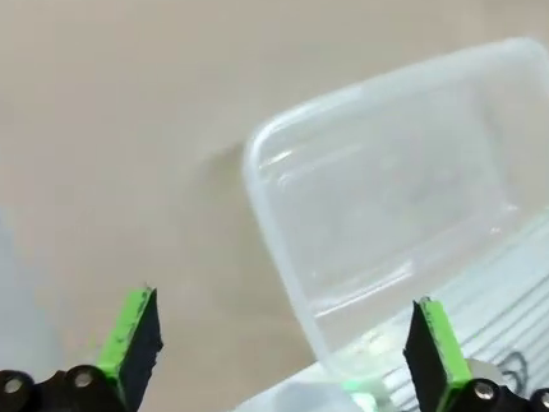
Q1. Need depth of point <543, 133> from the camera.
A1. about 507 mm

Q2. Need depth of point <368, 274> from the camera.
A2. about 439 mm

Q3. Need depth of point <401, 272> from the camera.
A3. about 449 mm

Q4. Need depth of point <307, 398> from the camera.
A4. about 544 mm

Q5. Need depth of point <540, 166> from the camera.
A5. about 503 mm

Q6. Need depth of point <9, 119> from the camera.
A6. about 356 mm

